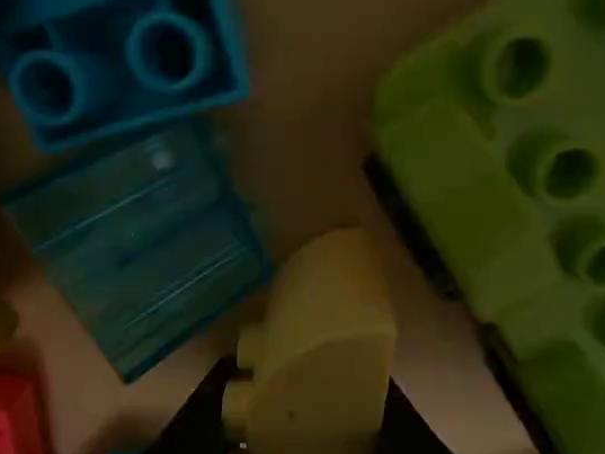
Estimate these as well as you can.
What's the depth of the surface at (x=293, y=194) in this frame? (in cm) 8.2 cm
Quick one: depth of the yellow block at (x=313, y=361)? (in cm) 6.6 cm
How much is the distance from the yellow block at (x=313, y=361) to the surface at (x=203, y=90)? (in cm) 4.2 cm
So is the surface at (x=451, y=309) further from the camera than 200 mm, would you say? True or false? false
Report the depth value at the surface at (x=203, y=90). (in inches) 2.3 in
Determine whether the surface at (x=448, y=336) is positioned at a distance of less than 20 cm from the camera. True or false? true
